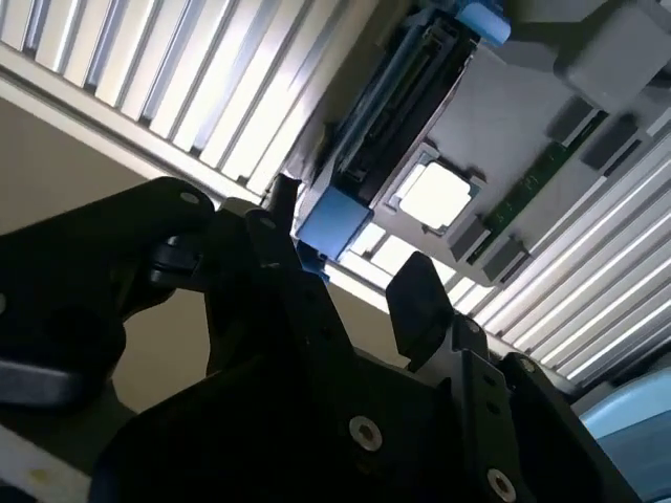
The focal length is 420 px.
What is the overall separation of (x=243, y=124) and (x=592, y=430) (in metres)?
0.430

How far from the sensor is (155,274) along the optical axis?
95 mm

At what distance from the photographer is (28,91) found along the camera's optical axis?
29.7 cm

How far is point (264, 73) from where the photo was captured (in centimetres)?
28.8

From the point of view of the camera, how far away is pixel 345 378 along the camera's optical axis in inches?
2.92

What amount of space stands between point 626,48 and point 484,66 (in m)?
0.142

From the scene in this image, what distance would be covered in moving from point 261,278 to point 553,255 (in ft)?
1.076

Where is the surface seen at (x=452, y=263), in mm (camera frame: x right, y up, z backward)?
(100, -12, -351)

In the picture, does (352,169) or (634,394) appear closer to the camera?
(352,169)

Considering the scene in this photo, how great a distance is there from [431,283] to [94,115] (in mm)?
293

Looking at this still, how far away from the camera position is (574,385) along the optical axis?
431 mm

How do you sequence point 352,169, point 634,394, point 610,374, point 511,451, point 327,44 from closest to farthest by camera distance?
point 511,451, point 352,169, point 327,44, point 634,394, point 610,374

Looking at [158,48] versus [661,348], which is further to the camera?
[661,348]

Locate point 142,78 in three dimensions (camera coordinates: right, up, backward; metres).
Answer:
(-0.136, 0.122, -0.293)

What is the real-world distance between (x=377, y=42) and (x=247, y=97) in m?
0.098

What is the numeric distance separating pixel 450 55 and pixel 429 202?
18.4 centimetres

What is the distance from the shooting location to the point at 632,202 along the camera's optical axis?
325mm

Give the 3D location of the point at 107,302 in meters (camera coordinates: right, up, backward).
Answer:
(-0.038, -0.009, -0.068)

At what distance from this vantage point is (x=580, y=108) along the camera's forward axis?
27.5 centimetres

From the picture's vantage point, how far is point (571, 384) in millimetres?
430

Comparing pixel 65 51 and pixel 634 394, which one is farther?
pixel 634 394

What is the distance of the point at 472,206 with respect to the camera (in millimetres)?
319

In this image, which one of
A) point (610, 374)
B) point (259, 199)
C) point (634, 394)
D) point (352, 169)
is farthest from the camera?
point (610, 374)
